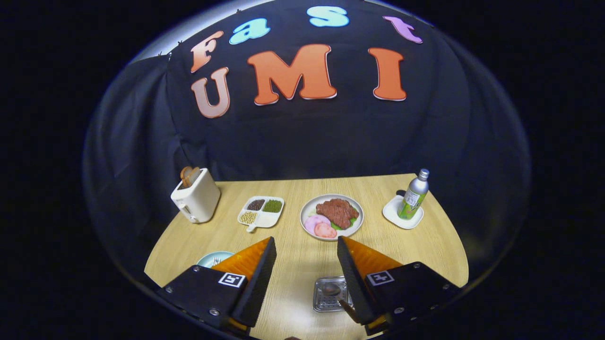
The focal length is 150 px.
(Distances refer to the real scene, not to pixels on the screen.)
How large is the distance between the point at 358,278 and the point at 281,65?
0.722m

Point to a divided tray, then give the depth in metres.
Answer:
(260, 212), 0.532 metres

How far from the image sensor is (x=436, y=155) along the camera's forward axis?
23.25 inches

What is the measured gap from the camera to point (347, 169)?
2.428 feet

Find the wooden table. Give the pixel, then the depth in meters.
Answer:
(303, 264), 0.343 meters

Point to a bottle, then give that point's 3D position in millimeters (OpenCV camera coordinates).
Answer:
(413,194), at (303, 60, 361)

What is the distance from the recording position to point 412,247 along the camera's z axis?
318 mm

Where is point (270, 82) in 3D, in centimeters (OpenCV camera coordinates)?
(-15.2, -45.2, 52.9)

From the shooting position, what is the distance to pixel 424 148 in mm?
588

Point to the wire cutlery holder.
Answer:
(326,295)

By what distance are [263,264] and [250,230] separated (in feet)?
1.327

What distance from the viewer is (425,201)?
0.465m

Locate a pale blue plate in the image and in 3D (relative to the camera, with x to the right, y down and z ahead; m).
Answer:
[210,258], at (-0.288, 0.283, 0.332)

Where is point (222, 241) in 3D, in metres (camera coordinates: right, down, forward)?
(-0.285, 0.253, 0.428)

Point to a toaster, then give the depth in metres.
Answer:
[194,195], 0.450 metres

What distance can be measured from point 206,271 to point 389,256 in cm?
41.8

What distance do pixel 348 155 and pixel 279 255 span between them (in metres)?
0.554

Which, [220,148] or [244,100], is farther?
[220,148]

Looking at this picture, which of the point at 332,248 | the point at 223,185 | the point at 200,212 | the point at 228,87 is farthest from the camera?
the point at 223,185

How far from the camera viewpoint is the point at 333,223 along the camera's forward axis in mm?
451

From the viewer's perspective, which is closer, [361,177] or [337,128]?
[337,128]

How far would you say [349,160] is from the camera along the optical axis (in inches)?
27.80

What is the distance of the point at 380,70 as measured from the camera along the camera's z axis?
0.415 meters
